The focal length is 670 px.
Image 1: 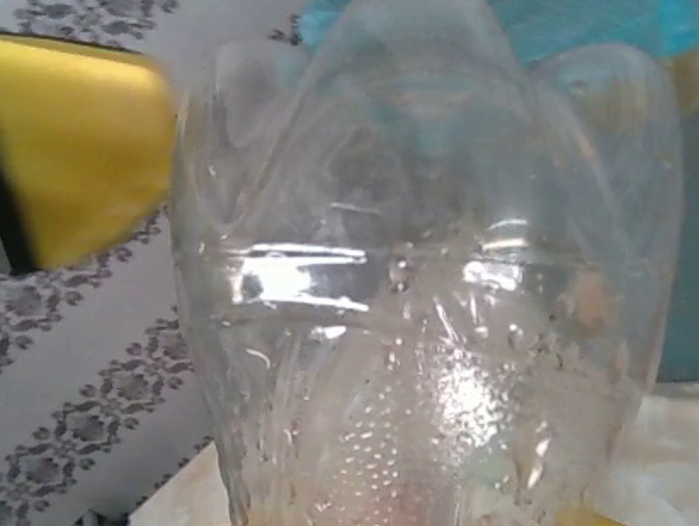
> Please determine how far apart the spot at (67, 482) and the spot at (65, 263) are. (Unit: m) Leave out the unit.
0.588
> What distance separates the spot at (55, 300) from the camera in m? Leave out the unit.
0.622
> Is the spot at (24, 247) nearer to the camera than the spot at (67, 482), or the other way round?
spot at (24, 247)
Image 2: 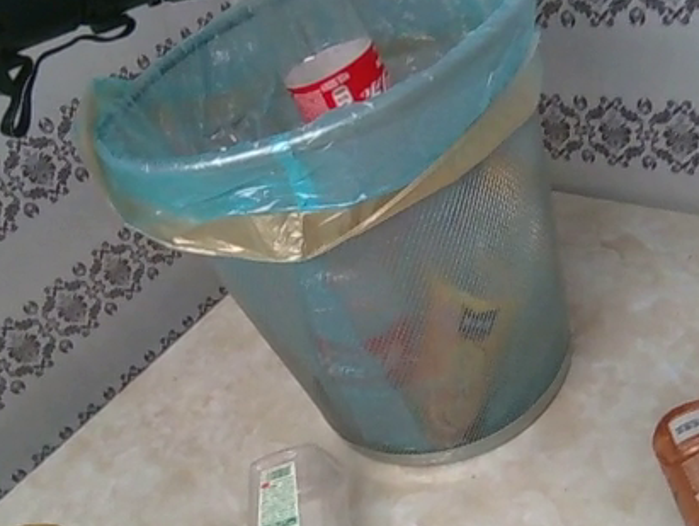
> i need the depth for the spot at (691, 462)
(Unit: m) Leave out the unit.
0.346
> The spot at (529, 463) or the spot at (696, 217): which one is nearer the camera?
spot at (529, 463)
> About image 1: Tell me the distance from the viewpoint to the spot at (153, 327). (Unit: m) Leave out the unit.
0.667
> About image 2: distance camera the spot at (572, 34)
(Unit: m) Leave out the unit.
0.561
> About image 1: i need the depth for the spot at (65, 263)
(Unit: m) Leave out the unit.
0.174
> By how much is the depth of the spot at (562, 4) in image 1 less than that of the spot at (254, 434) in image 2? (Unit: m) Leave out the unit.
0.339
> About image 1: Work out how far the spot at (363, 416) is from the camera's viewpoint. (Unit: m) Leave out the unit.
0.075
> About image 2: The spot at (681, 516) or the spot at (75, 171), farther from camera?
spot at (75, 171)
